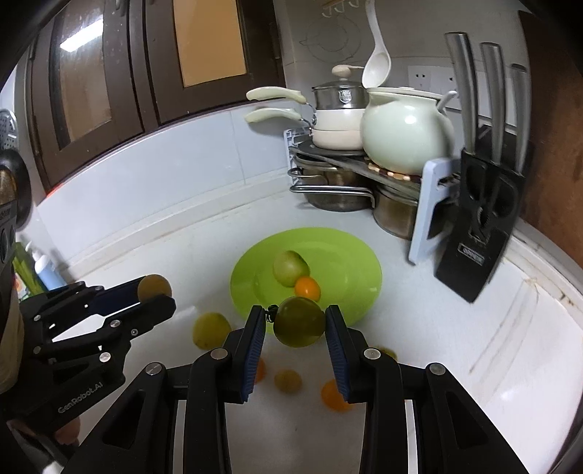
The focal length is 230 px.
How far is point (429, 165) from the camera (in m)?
0.219
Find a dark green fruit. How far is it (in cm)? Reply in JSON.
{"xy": [300, 321], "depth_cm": 11.0}
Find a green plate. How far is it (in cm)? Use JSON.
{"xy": [345, 267], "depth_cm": 33.7}
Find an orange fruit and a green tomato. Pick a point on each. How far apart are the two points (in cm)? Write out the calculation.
Orange fruit: pixel (306, 287), depth ≈ 28.1 cm
Green tomato: pixel (290, 265), depth ≈ 29.8 cm
Offset across the image ≈ 3.3 cm
Depth offset = 29.8 - 28.1 = 1.7 cm
Distance = √(offset across the image² + depth offset²) = √(3.3² + 1.7²) = 3.7 cm
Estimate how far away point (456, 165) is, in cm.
24.2
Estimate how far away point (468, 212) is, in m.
0.219
